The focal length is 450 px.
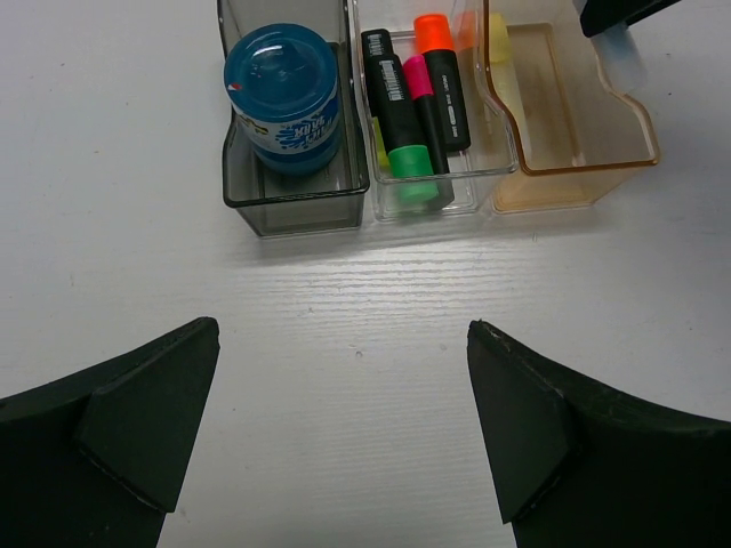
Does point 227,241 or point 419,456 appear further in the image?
point 227,241

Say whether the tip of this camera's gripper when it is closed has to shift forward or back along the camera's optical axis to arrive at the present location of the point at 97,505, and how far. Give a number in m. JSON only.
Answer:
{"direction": "back", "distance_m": 0.067}

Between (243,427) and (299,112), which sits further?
(243,427)

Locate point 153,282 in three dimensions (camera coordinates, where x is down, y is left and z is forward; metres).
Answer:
(0.003, 0.136, 0.299)

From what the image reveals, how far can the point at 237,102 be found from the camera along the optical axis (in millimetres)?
248

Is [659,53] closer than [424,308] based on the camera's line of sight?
No

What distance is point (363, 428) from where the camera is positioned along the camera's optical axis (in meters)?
0.277

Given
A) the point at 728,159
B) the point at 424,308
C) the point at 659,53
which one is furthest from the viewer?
the point at 659,53

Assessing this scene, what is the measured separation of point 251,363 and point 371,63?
0.215m

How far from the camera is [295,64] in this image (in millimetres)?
255

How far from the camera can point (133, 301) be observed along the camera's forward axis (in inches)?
11.67

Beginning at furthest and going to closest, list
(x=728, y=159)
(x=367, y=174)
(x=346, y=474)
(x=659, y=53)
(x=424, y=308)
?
(x=659, y=53) > (x=728, y=159) > (x=424, y=308) > (x=346, y=474) > (x=367, y=174)

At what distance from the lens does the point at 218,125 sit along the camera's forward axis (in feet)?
1.068

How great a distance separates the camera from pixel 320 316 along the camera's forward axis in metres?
0.293

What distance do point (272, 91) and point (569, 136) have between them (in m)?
0.214

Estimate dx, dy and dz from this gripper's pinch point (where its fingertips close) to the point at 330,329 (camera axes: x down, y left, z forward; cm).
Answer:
(1.6, 1.2, 14.2)

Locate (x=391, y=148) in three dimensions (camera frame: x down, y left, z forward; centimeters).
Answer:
(-8.2, -2.2, 28.5)

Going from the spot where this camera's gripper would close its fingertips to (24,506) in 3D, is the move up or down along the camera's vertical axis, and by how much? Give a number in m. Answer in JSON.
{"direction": "down", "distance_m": 0.017}

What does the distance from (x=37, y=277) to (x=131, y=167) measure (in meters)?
0.099

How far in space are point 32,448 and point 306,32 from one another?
257 millimetres

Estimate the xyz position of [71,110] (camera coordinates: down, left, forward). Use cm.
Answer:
(-12.5, 21.2, 32.9)

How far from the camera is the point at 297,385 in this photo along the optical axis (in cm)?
28.3

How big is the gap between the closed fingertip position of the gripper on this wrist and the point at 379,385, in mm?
144

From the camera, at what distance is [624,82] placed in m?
0.244

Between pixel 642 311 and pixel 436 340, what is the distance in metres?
0.138

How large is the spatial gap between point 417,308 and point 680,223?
0.193 m

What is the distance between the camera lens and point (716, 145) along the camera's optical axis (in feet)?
1.047
